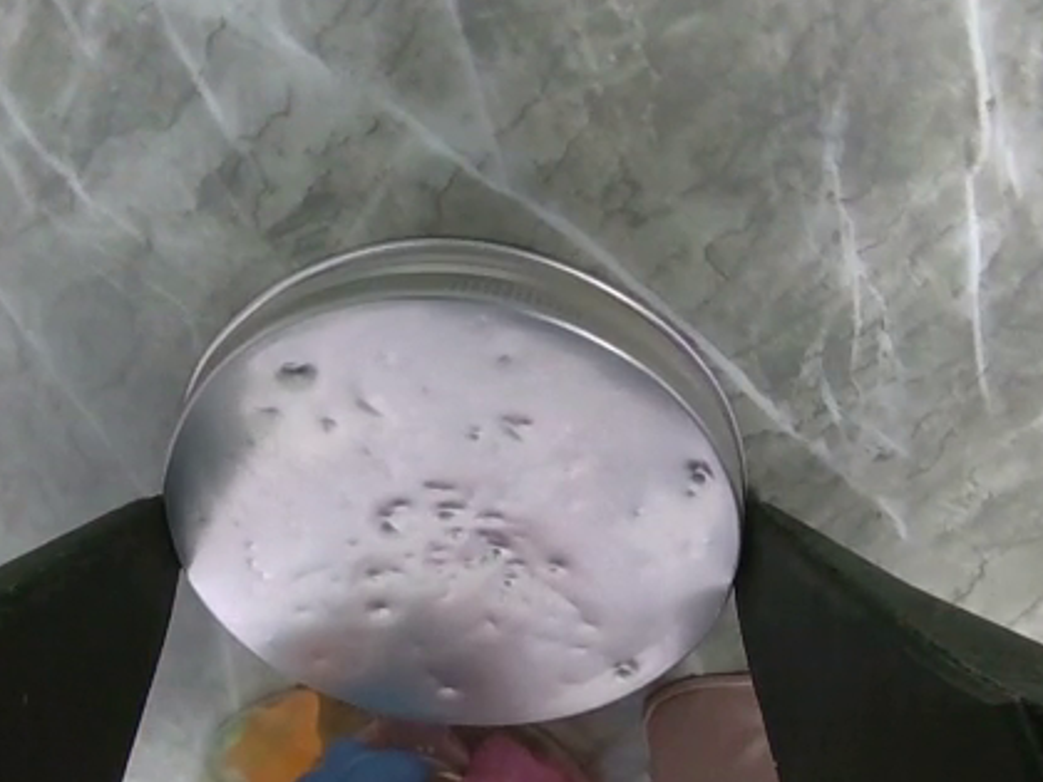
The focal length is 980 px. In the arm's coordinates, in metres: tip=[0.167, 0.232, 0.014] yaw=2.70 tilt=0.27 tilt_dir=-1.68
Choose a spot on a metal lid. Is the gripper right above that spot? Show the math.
Metal lid: pixel (455, 482)
Spot straight below the gripper: (448, 525)
Error right in the image: about 0.003 m
Error up in the image: about 0.017 m
Image right, in the arm's axes = (cos(yaw), sin(yaw)) = (cos(2.70), sin(2.70)) = (-0.904, 0.427)
Image up, in the arm's axes = (-sin(yaw), cos(yaw)) = (-0.427, -0.904)
Move = error right * image right + error up * image up = 0.003 * (-0.904, 0.427) + 0.017 * (-0.427, -0.904) = (-0.010, -0.014) m
Target = tip + move = (0.167, 0.232) + (-0.010, -0.014) = (0.157, 0.218) m
Distance to move = sqrt((-0.010)^2 + (-0.014)^2) = 0.017 m
Lined up (within 0.02 m)? 0.017 < 0.02, so yes
